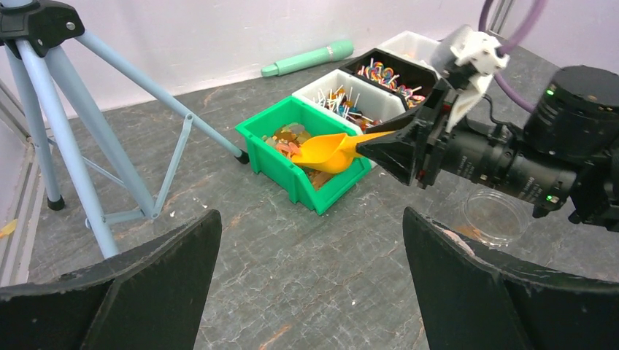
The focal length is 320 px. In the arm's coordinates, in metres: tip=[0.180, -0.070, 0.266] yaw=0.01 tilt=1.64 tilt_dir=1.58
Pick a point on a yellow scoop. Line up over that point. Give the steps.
Yellow scoop: pixel (328, 156)
Spot straight below the gripper: below the picture
Offset right in the picture ≈ 0.021 m
Offset up in the picture ≈ 0.231 m
Picture right, in the arm's axes = (cos(yaw), sin(yaw)) = (cos(0.01), sin(0.01)) = (1.000, 0.010)
Picture up, in the arm's axes = (-sin(yaw), cos(yaw)) = (-0.010, 1.000)
Move = offset right * picture right + offset up * picture up = 0.021 * (1.000, 0.010) + 0.231 * (-0.010, 1.000) = (0.019, 0.231) m
Target = tip + move = (0.180, -0.070) + (0.019, 0.231) = (0.199, 0.161) m
Length of the move = sqrt(0.019^2 + 0.231^2) = 0.232 m
Lined up before moving (within 0.02 m)? 0.232 >= 0.02, so no
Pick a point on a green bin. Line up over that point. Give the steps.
Green bin: pixel (289, 111)
Spot straight below the gripper: below the picture
Offset right in the picture ≈ -0.039 m
Offset up in the picture ≈ 0.359 m
Picture right, in the arm's axes = (cos(yaw), sin(yaw)) = (cos(0.01), sin(0.01)) = (1.000, 0.010)
Picture up, in the arm's axes = (-sin(yaw), cos(yaw)) = (-0.010, 1.000)
Move = offset right * picture right + offset up * picture up = -0.039 * (1.000, 0.010) + 0.359 * (-0.010, 1.000) = (-0.043, 0.359) m
Target = tip + move = (0.180, -0.070) + (-0.043, 0.359) = (0.137, 0.289) m
Length of the move = sqrt((-0.043)^2 + 0.359^2) = 0.362 m
Lined up before moving (within 0.02 m)? 0.362 >= 0.02, so no
